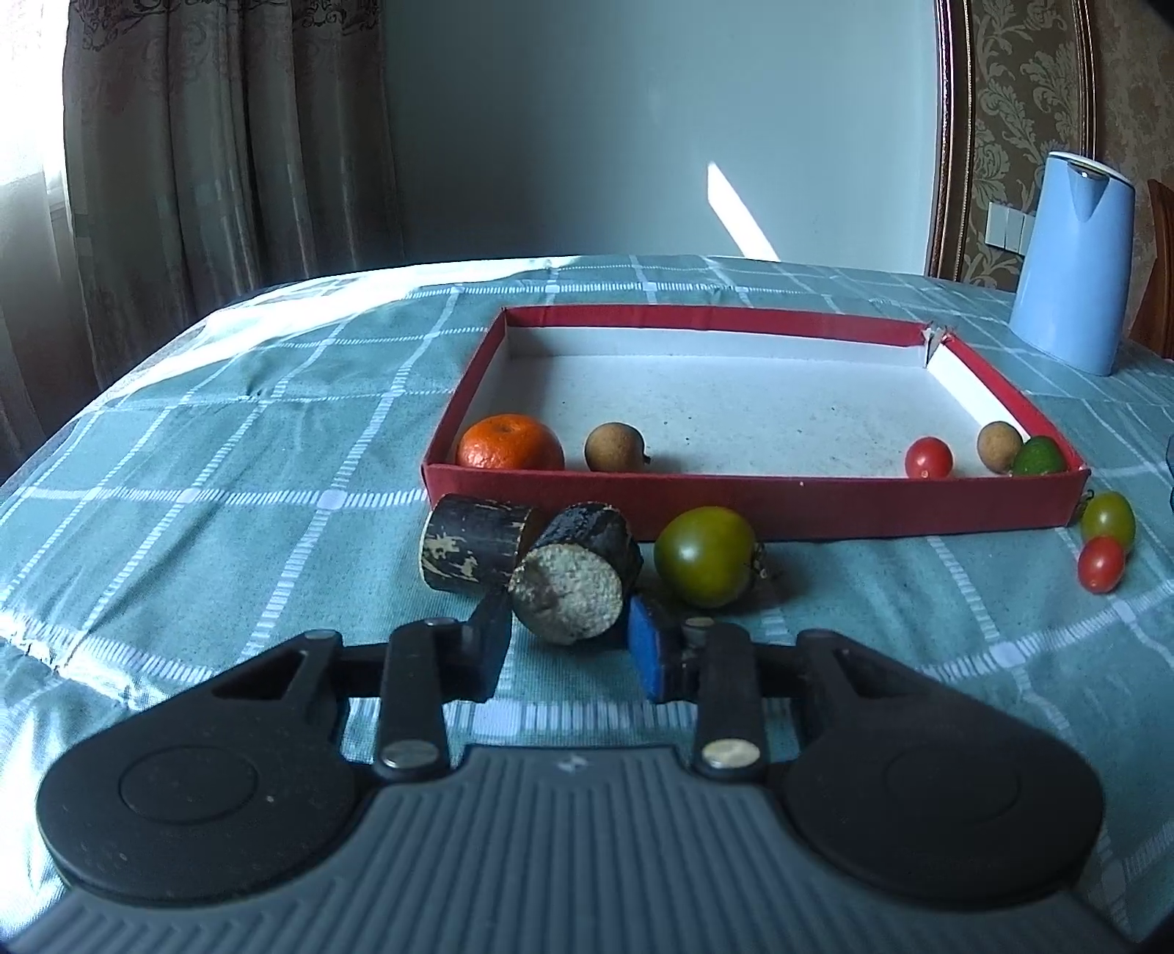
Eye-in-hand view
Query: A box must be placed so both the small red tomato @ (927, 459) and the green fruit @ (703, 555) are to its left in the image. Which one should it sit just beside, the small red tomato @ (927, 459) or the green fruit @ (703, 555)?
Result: the small red tomato
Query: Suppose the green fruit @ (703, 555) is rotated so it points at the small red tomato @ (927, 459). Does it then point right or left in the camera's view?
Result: right
